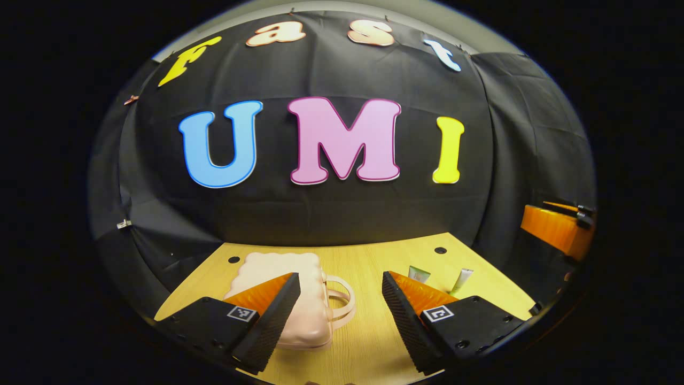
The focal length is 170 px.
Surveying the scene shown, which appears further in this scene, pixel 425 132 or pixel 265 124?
pixel 425 132

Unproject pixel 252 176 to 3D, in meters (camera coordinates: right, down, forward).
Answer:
(-0.287, -0.073, 0.496)

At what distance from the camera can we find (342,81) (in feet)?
1.411

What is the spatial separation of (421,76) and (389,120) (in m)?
0.284

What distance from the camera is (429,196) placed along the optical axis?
24.19 inches

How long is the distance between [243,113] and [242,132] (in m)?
0.076

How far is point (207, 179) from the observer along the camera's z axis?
45.5 centimetres

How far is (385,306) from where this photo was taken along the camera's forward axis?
368 millimetres

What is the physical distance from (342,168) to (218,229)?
62.0 cm

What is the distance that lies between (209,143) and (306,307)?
1.965 feet

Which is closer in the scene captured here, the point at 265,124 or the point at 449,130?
the point at 265,124

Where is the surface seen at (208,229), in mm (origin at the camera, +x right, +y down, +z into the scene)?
(-630, 180, 614)

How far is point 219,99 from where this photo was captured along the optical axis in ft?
1.243

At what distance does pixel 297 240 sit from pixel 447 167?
693mm

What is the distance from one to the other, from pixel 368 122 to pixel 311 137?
0.184 m

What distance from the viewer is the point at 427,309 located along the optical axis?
7.0cm

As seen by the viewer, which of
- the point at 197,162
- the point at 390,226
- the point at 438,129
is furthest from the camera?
the point at 390,226

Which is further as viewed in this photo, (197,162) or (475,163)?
(475,163)

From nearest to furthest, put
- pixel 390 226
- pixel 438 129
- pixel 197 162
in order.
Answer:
pixel 197 162, pixel 438 129, pixel 390 226

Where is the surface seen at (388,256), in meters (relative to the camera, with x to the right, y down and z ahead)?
(0.182, 0.266, 0.603)

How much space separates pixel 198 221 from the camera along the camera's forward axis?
0.578m

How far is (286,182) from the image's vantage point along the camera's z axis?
52.3cm

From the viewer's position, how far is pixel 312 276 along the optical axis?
0.331 metres
